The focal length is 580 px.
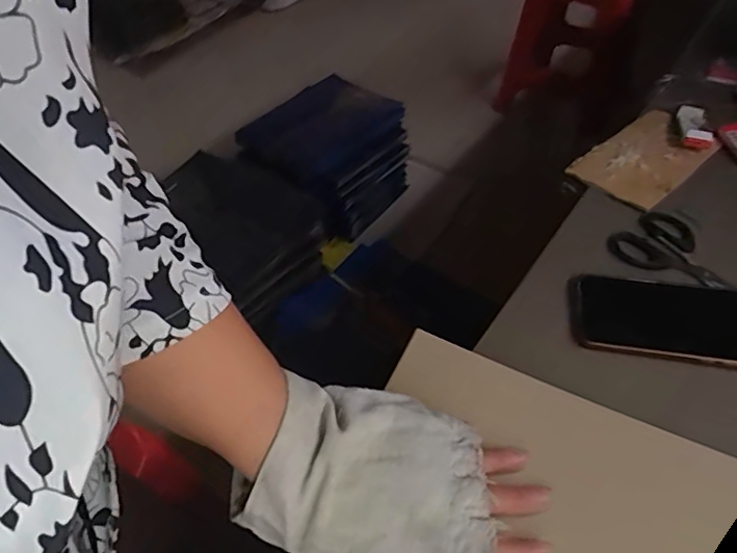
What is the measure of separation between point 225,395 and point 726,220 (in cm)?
57.4

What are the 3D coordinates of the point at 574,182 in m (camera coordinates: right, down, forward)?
(0.223, -0.102, 0.644)

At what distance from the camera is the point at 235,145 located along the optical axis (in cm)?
189.1

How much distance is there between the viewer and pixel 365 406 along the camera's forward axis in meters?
0.358

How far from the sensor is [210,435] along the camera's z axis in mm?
320

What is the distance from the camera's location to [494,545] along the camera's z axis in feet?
1.135

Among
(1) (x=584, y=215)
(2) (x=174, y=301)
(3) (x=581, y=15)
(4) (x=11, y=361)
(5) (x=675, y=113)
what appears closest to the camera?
(4) (x=11, y=361)

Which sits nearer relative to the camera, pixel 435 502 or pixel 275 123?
pixel 435 502

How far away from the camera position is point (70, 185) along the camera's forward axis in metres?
0.163

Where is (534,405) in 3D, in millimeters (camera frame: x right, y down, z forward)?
(127, 99, 452)

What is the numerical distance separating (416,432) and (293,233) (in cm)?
122.5

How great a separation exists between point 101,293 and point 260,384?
0.172 metres

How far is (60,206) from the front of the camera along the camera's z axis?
0.523ft

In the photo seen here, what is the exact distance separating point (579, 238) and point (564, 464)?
0.225 m

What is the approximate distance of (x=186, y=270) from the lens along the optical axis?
1.017 feet

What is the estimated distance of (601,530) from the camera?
45.1 cm

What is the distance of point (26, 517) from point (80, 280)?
0.071 m

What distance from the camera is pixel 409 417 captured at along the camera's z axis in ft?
1.233

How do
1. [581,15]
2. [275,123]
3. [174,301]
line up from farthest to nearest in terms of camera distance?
[581,15]
[275,123]
[174,301]

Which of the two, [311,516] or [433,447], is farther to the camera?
[433,447]

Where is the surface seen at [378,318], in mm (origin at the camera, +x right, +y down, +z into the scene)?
(20, 89, 1224)
